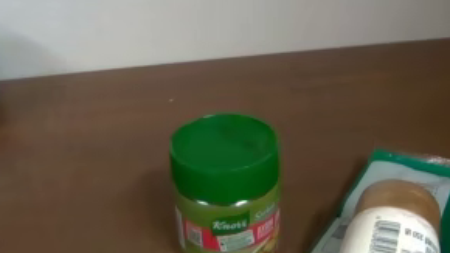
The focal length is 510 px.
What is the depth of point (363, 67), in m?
0.56
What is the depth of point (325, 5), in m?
0.60
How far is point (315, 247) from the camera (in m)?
0.32
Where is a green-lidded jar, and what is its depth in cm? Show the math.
Pixel: (224, 146)
Edge pixels: (176, 195), (279, 192)
Span in the image = √((279 - 176)² + (195 - 192)²) = 103 px
Physical span ≈ 6.1 cm
Distance from the camera = focal length · physical span / span in the image = 510 · 6.1 / 103 = 30.2 cm
